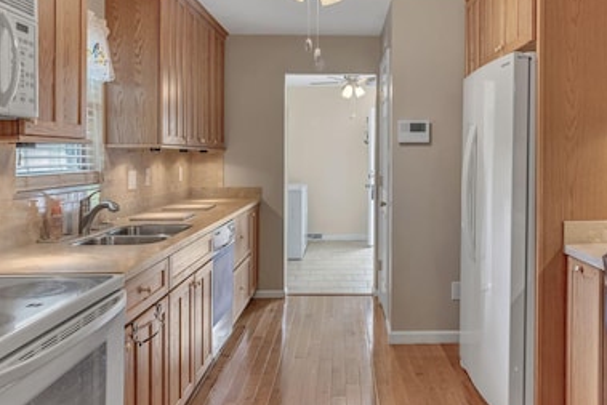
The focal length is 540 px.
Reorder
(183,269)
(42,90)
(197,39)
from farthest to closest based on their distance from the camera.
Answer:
(197,39), (183,269), (42,90)

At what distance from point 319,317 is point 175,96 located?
2.07 m

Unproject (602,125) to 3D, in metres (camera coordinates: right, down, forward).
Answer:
(1.35, -0.34, 2.30)

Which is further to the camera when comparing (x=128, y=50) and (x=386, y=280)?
(x=386, y=280)

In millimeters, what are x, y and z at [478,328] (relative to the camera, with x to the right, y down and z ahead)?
(961, 690, 2955)

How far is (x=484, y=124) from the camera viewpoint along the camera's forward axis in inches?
107

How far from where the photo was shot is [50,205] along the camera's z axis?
102 inches

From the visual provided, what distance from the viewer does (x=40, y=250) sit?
2323 mm

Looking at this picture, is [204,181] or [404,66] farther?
[204,181]

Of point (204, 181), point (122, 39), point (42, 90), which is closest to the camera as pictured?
point (42, 90)

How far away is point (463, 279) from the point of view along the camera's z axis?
10.7 feet

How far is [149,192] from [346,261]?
3241 millimetres

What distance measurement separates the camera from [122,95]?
3256mm

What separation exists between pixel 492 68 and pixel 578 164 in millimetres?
642

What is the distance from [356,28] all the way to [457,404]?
10.0ft

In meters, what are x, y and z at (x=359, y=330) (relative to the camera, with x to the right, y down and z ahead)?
(0.43, 0.95, 4.11)

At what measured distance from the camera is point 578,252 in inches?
87.0

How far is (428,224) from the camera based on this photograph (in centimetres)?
377

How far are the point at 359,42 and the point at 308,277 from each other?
254 centimetres

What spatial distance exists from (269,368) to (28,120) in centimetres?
215

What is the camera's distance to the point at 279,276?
5044mm

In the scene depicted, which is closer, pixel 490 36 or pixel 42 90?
pixel 42 90

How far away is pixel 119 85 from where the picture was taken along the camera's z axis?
3251 mm
